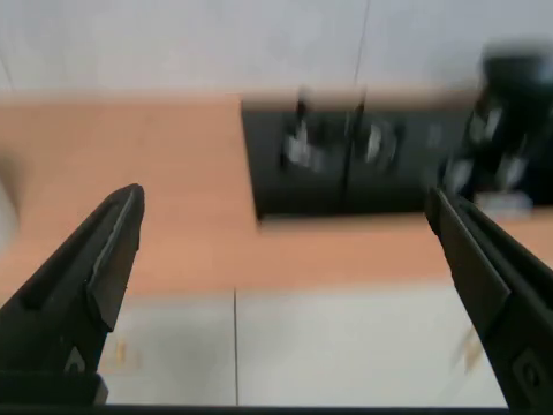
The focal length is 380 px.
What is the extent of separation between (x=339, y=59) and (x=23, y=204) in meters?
0.696

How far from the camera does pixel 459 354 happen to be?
2.213ft

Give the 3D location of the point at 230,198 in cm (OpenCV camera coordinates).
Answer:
(-6.6, -1.2, 53.9)

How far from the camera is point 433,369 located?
719mm

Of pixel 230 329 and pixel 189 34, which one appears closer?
pixel 230 329

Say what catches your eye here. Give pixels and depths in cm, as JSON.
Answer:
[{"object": "pan", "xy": [550, 92], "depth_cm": 58.5}, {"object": "hob", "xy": [354, 161], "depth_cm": 62.1}]

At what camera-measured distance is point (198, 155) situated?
0.615 meters

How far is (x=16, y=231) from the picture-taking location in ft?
1.533

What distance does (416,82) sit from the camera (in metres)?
0.921

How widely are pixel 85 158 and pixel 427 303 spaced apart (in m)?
0.561

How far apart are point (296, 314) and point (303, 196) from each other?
0.167 metres

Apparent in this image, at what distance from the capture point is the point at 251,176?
1.892ft

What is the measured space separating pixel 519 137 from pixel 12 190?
79.7 centimetres

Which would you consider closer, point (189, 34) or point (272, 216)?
point (272, 216)

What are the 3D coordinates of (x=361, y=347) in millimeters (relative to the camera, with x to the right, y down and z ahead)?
(132, 220, 597)

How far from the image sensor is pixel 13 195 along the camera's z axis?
517 mm

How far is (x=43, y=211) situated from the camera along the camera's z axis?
1.630 feet
